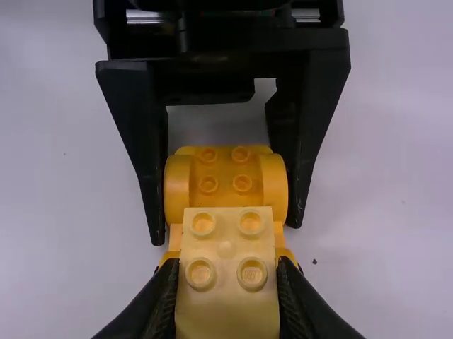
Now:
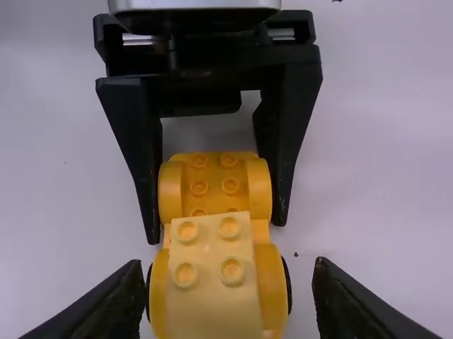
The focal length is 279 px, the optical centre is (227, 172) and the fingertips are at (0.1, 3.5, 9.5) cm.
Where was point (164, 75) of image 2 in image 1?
[173, 59]
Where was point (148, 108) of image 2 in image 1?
[154, 96]
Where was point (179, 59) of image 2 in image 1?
[190, 41]
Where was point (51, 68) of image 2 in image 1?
[48, 49]
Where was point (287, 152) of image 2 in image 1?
[306, 147]
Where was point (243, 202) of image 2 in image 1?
[256, 202]
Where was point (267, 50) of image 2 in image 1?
[290, 33]
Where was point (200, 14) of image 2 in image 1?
out of view
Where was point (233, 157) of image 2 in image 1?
[245, 152]
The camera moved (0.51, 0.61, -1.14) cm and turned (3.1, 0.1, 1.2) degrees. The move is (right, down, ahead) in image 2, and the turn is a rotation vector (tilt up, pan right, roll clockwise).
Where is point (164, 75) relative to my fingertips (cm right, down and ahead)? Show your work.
In image 1: (173, 59)
Lens distortion: small
With the camera's turn undone = (173, 59) rotated by (-3.1, -0.1, -1.2) degrees = (171, 77)
Disparity in x = 171 - 164 = 7 px, too small to triangulate
Depth by eye ≈ 12.2 cm
Right of the camera = (x - centre x) · depth / focal length = (164 - 227) · 12.2 / 279 = -2.8 cm
Down from the camera = (y - centre y) · depth / focal length = (75 - 172) · 12.2 / 279 = -4.2 cm
Offset = (right, down, depth) - fingertips = (-2.8, -4.2, 12.2) - (0.1, 3.5, 9.5) = (-2.9, -7.7, 2.7) cm
Between the fingers? no
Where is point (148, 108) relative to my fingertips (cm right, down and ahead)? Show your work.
In image 1: (154, 96)
Lens distortion: small
With the camera's turn undone = (154, 96) rotated by (-3.1, -0.1, -1.2) degrees = (153, 113)
Disparity in x = 153 - 148 = 5 px, too small to triangulate
Depth by eye ≈ 11.9 cm
Right of the camera = (x - centre x) · depth / focal length = (148 - 227) · 11.9 / 279 = -3.4 cm
Down from the camera = (y - centre y) · depth / focal length = (108 - 172) · 11.9 / 279 = -2.7 cm
Offset = (right, down, depth) - fingertips = (-3.4, -2.7, 11.9) - (0.1, 3.5, 9.5) = (-3.5, -6.2, 2.4) cm
Between the fingers? no
